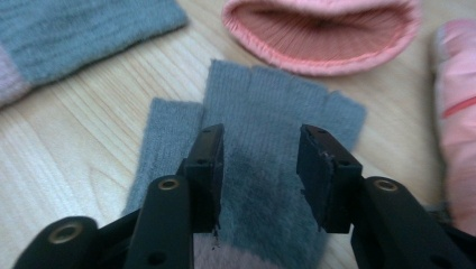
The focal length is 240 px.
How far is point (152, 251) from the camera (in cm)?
4.7
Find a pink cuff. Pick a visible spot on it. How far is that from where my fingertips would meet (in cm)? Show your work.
Where the fingertips would meet: at (256, 148), depth ≈ 11.2 cm
Pink cuff: at (318, 37), depth ≈ 14.1 cm
Ahead = object depth - fingertip depth = 14.1 - 11.2 = 2.9 cm
Right of the fingertips ≈ 3.8 cm
Down from the fingertips ≈ -6.3 cm
Total distance = √(ahead² + right² + down²) = √(2.9² + 3.8² + (-6.3)²) = 7.9 cm
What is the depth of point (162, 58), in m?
0.158
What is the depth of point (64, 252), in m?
0.048
